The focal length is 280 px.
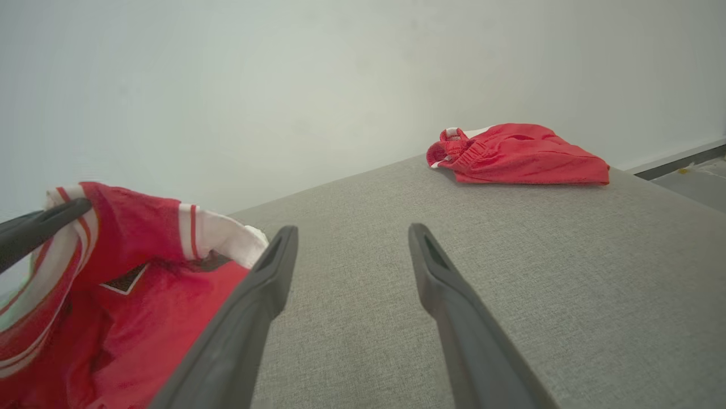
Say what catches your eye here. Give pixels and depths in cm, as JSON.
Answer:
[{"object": "lifted cloth", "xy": [130, 233], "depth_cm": 21.7}]

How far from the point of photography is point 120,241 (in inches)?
8.41

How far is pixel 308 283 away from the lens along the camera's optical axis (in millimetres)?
262

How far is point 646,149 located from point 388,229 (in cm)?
87.4

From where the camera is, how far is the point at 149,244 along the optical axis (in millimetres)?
227

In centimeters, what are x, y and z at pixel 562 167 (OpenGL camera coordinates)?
(21.2, 6.3, -29.5)

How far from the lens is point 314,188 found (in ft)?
1.531

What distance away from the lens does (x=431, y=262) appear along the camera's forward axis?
9.2cm

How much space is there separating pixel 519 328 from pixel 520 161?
0.192m

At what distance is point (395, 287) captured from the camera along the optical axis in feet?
0.776

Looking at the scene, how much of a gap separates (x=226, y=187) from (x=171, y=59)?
0.261 meters

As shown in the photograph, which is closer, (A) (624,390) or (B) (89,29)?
(A) (624,390)

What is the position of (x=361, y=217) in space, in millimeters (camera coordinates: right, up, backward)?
(-4, 10, -335)

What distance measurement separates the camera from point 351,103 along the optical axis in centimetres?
58.4

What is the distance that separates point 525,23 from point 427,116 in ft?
0.870

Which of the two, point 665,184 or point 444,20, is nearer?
point 444,20

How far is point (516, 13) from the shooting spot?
0.549 m

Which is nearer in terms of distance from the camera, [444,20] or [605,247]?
[605,247]
